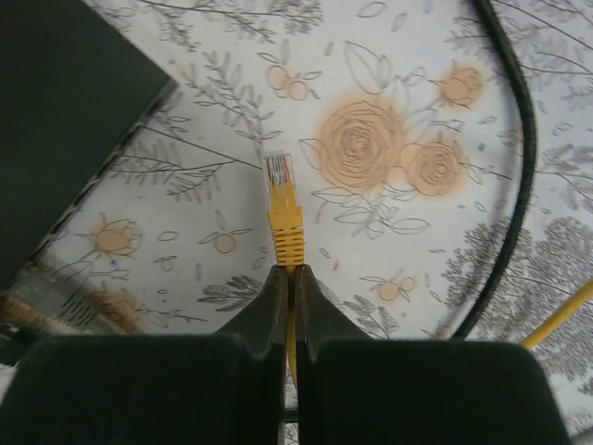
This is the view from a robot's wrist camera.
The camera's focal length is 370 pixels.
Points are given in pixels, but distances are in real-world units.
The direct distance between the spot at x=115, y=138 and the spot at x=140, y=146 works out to 2.6 cm.
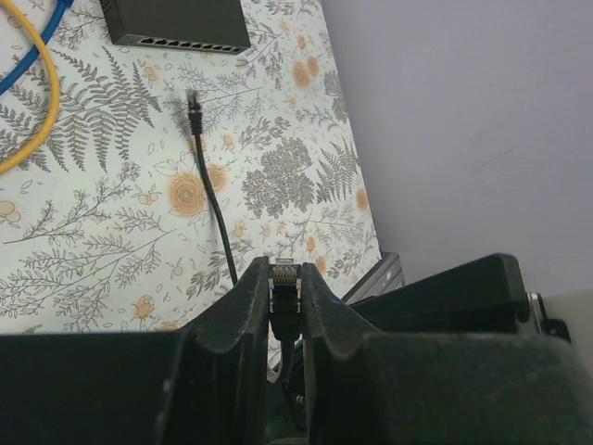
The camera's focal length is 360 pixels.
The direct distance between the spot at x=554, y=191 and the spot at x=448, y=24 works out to 29.5 cm.
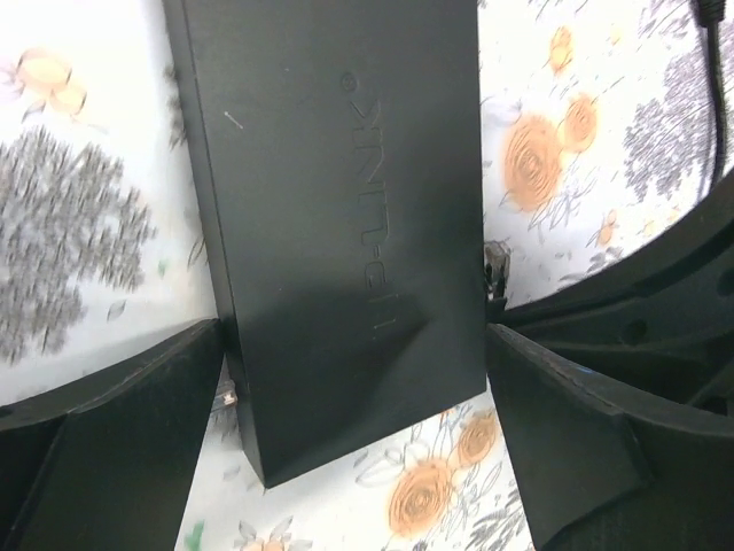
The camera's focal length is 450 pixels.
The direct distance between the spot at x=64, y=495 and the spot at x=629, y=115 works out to 29.7 cm.
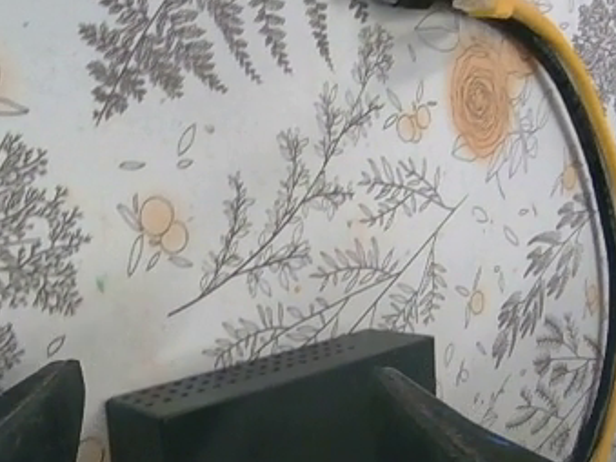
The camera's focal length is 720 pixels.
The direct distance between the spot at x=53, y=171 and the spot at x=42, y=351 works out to 4.1 cm.
